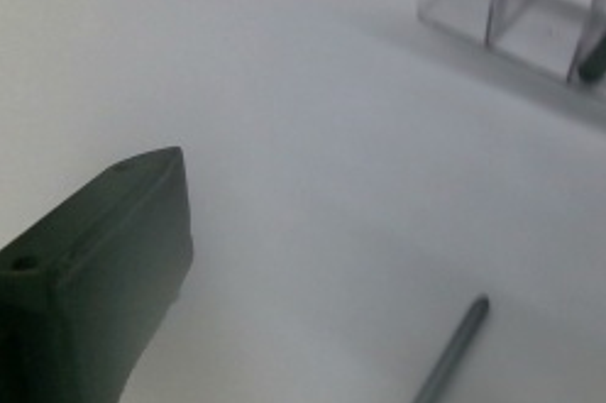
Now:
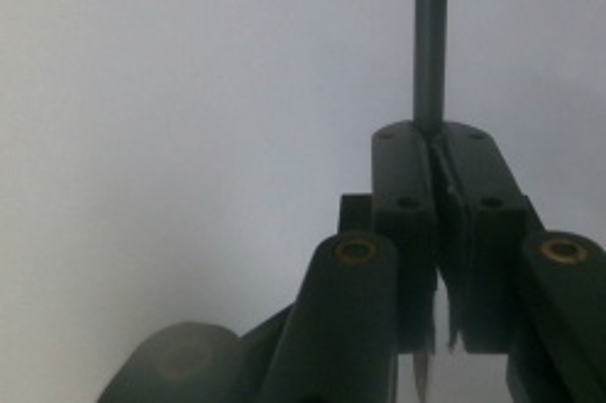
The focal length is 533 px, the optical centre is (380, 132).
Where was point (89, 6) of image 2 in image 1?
[28, 162]
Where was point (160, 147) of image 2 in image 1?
hidden
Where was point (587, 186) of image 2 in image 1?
[519, 377]
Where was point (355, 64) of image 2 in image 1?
[294, 240]
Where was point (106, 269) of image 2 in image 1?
out of view
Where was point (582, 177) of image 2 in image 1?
[514, 366]
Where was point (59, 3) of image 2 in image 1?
out of view
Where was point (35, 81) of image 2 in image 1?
out of view
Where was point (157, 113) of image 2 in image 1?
hidden
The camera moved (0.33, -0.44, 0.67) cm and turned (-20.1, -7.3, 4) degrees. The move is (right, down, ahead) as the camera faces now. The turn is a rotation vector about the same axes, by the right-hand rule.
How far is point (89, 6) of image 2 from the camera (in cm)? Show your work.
Match in image 1: (28, 162)
Lens distortion: small
Corrected for the turn = (28, 162) rotated by (20.1, 7.3, -4) degrees = (105, -3)
Shift in x = 105 − 89 = 16 px
Pixels from centre = 105 − 380 = -275 px
Depth = (focal length × move right − pixels from centre × move ahead) ÷ shift = (533 × 0.33 − (-275) × 0.67) ÷ 16 = (175.89 − (-184.25)) ÷ 16 = 360.14 ÷ 16 = 22.5 cm
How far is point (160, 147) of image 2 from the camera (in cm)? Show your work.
Match in image 1: hidden, so can't triangulate
Depth by eye ≈ 19.7 cm
